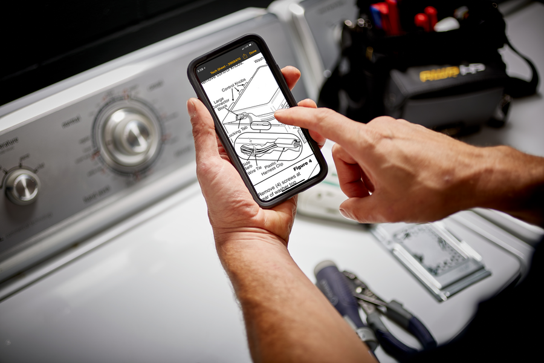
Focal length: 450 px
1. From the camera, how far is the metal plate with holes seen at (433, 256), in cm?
46.0 cm
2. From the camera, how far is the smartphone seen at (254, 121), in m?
0.425 m
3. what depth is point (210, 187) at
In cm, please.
40.3 cm
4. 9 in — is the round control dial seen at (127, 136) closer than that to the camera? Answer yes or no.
No
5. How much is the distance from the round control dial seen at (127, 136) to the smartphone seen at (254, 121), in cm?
14.2 cm
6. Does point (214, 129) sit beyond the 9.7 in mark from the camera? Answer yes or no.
Yes
